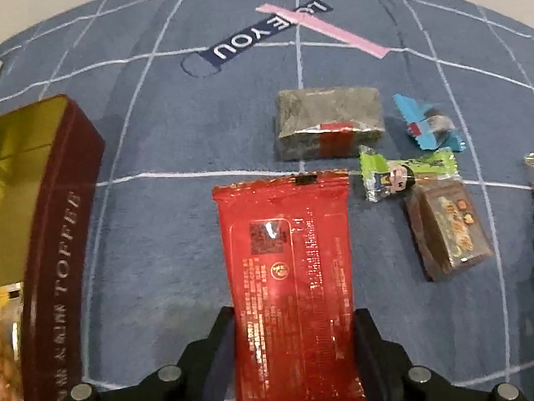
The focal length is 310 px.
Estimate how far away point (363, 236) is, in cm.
16.6
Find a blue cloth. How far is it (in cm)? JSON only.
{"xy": [179, 237], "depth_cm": 16.3}
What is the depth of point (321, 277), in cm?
11.2
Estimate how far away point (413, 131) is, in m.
0.165
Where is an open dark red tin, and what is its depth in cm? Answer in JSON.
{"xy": [64, 247], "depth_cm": 13.5}
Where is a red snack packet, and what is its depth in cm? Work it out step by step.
Position in the image: (292, 281)
Opposite edges: (234, 310), (353, 299)
Span in pixels = √((353 − 234)² + (310 − 299)²) = 120 px
Actual span ≈ 4.4 cm
Distance = focal length × actual span ÷ span in pixels = 310 × 4.4 ÷ 120 = 11.4 cm
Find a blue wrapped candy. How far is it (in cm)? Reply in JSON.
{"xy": [429, 127], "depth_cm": 16.5}
